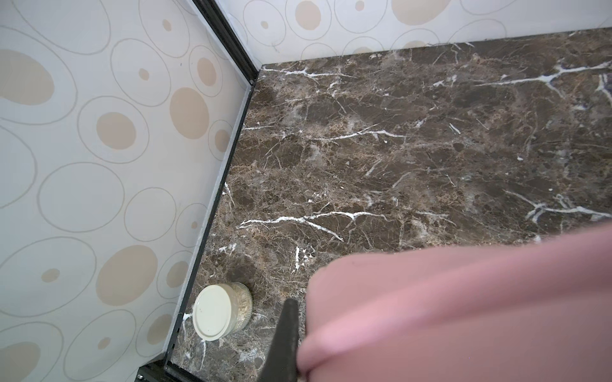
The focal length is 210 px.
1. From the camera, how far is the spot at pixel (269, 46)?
around 0.563 m
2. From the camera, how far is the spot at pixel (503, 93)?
around 0.383 m
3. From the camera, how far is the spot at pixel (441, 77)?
around 0.429 m
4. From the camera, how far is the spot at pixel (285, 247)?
around 0.427 m
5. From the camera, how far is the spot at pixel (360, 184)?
around 0.416 m
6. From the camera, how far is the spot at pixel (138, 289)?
around 0.430 m
